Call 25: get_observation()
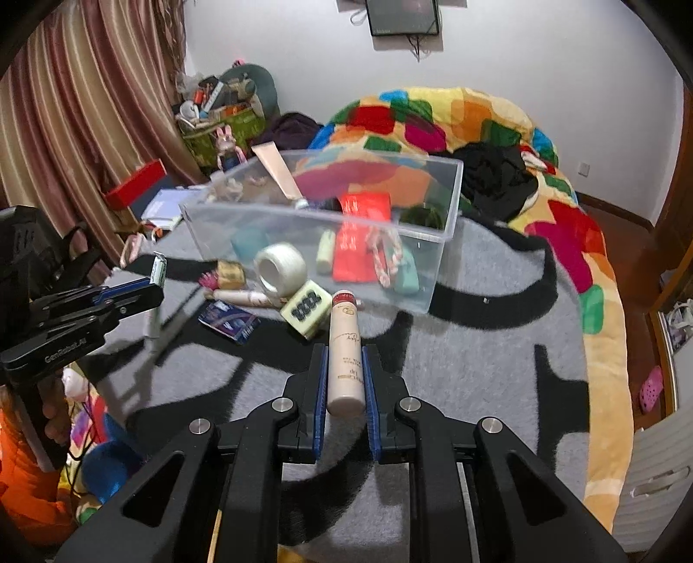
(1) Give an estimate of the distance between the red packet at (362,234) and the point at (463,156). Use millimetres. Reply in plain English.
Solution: The direct distance between the red packet at (362,234) and the point at (463,156) works out to 612 millimetres.
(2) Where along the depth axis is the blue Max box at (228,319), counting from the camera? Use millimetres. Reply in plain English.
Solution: Looking through the camera, the blue Max box at (228,319) is about 200 millimetres away.
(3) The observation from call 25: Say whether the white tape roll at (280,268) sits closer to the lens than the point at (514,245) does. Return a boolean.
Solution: true
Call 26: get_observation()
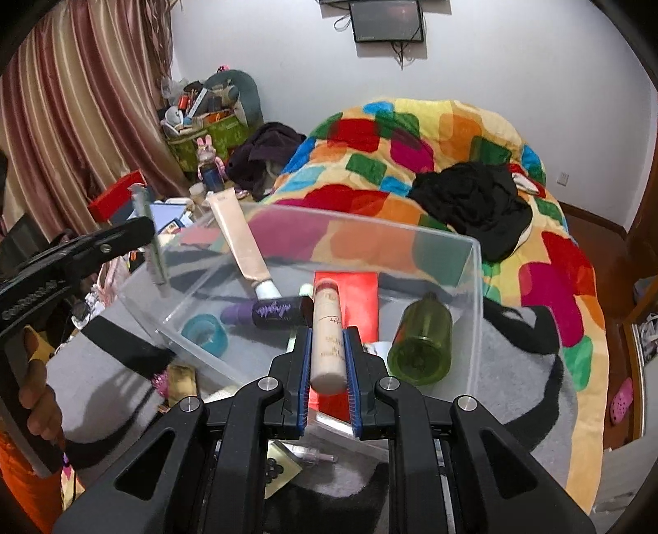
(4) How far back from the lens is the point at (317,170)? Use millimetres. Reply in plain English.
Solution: The distance from the camera to the point at (317,170) is 613 millimetres.
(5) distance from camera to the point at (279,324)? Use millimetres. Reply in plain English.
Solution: From where the picture was taken, the point at (279,324) is about 184 millimetres away.
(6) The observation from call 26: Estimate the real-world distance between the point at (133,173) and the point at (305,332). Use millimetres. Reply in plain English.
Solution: Taking depth into account, the point at (133,173) and the point at (305,332) are 1199 millimetres apart.
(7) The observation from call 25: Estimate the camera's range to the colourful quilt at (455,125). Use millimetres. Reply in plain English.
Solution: The camera depth at the colourful quilt at (455,125) is 682 millimetres.
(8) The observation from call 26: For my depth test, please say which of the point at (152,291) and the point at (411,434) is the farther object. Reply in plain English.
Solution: Ranking the point at (152,291) and the point at (411,434) by depth, the farther comes out as the point at (152,291).
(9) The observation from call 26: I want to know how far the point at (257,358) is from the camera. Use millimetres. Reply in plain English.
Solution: The range from the camera to the point at (257,358) is 199 millimetres.
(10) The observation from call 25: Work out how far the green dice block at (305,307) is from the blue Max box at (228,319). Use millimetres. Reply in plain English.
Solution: Between the green dice block at (305,307) and the blue Max box at (228,319), the distance is 68 millimetres.
